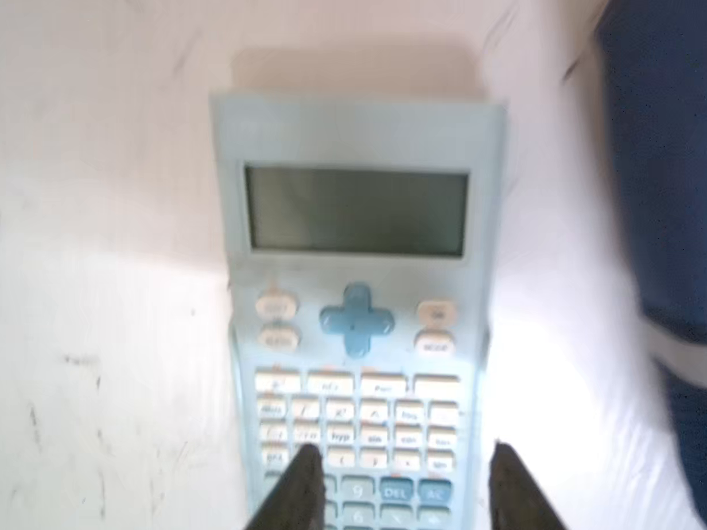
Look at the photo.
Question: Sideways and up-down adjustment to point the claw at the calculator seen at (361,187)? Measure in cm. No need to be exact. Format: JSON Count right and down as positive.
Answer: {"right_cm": -1, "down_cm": -6}

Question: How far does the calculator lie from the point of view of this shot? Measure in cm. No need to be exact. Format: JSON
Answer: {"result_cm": 10}

